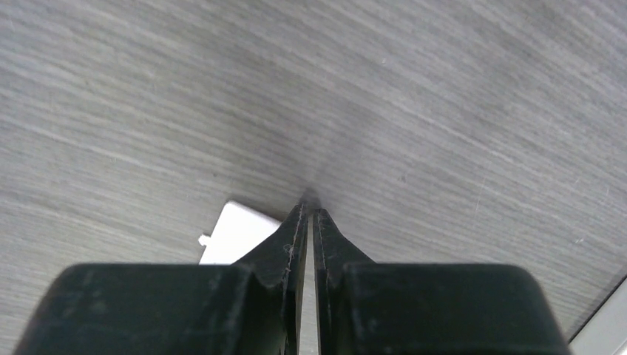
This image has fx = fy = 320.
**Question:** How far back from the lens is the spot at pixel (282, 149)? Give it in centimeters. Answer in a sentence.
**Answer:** From the viewpoint of this photo, the spot at pixel (282, 149) is 13.9 centimeters away.

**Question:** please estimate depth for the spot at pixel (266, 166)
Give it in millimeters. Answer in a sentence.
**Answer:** The spot at pixel (266, 166) lies at roughly 141 millimeters from the camera.

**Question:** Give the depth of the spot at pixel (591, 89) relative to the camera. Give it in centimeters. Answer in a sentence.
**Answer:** The spot at pixel (591, 89) is at a depth of 14.6 centimeters.

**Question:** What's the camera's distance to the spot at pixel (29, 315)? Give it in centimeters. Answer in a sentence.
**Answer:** The spot at pixel (29, 315) lies at roughly 15.6 centimeters from the camera.

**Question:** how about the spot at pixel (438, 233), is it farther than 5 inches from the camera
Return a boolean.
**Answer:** True

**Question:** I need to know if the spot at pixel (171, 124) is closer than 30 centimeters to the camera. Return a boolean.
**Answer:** True

